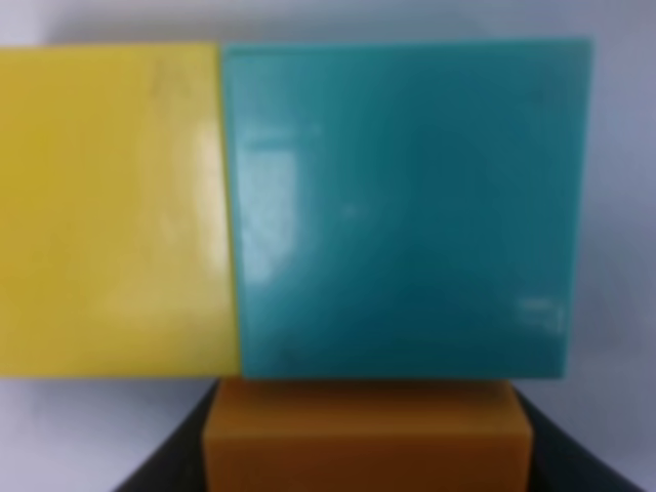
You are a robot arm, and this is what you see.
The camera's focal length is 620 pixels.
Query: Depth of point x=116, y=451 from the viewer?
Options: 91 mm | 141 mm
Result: 91 mm
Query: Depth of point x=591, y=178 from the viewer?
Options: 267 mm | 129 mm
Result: 129 mm
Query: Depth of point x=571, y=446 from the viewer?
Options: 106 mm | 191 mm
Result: 106 mm
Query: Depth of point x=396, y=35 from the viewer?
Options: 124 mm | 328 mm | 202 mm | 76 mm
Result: 124 mm
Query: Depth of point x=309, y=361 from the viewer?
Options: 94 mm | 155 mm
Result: 94 mm
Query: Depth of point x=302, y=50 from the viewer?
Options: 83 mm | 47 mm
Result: 83 mm
